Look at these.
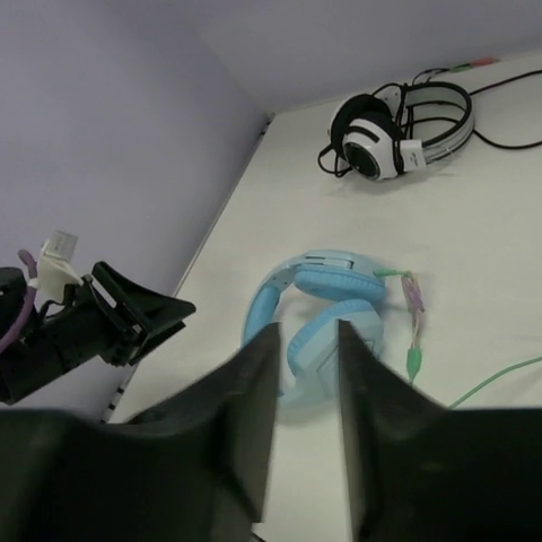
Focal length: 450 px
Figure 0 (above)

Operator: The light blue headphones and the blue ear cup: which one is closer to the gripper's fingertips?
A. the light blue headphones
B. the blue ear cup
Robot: B
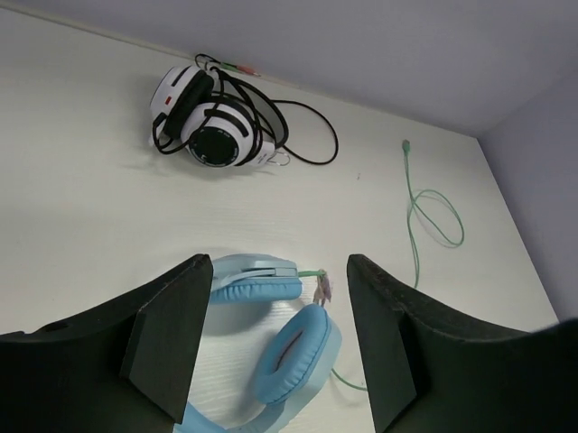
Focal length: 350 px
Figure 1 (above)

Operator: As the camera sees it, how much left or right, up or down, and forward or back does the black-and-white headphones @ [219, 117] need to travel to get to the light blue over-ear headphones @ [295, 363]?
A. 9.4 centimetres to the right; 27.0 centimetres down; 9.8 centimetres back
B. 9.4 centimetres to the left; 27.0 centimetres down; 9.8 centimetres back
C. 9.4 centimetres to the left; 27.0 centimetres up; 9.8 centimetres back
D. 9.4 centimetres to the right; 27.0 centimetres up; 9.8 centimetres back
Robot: A
